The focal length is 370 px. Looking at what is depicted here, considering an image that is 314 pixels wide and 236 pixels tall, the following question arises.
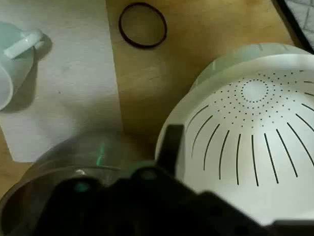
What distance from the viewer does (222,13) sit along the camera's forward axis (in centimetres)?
46.2

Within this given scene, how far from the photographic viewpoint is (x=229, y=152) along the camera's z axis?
540mm

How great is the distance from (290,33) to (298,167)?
7.30 inches

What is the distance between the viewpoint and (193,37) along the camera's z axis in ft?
1.588

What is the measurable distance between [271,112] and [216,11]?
0.177 metres

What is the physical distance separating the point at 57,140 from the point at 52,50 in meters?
0.156

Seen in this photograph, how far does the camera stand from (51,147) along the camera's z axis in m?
0.612

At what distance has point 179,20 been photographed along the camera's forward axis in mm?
472

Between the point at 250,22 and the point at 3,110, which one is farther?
the point at 3,110

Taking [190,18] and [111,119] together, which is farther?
[111,119]

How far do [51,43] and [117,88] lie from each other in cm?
10.4

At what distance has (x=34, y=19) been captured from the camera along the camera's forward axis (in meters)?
0.487

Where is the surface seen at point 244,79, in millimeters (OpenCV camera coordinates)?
(124, -55, 516)

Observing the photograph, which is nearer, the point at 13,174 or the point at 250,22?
the point at 250,22

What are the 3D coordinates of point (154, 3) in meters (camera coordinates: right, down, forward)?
(-0.002, -0.142, 0.462)

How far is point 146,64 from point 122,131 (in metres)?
0.123

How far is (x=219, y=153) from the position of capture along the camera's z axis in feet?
1.752

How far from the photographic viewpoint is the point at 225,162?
20.94 inches

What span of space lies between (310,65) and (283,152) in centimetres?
22.3

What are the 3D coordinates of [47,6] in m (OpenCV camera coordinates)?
(-0.132, -0.137, 0.475)

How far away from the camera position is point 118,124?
0.579 metres
